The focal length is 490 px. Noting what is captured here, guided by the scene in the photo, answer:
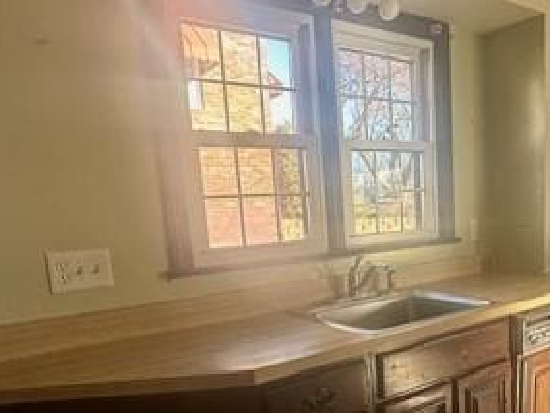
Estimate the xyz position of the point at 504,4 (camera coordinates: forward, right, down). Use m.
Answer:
(2.21, 1.02, -0.86)

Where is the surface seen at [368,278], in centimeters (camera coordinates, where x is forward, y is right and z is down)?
(205, 41, 31)

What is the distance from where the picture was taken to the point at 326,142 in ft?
7.04

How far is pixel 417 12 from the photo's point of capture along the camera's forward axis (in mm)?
2356

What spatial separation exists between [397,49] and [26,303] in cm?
187

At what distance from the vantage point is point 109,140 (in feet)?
5.76

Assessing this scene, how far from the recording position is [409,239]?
7.74 ft

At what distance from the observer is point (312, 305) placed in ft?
6.49

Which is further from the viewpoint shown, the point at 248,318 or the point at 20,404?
the point at 248,318

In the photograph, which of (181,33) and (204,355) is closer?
(204,355)

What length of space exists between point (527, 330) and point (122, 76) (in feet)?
5.56

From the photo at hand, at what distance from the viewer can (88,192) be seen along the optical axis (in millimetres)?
1715

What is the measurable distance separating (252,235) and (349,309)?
0.49 meters

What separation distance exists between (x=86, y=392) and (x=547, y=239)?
212 centimetres

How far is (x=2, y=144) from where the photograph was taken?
64.2 inches

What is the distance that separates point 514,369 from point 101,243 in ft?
5.10

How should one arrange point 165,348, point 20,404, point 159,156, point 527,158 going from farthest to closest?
1. point 527,158
2. point 159,156
3. point 165,348
4. point 20,404

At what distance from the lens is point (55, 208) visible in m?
1.67

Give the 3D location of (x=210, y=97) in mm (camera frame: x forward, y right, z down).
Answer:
(1994, -213, -374)

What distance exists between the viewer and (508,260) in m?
2.46

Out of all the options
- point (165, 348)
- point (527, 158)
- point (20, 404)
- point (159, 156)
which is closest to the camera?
point (20, 404)

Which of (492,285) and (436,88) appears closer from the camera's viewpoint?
(492,285)

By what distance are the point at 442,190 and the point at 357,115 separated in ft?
1.96
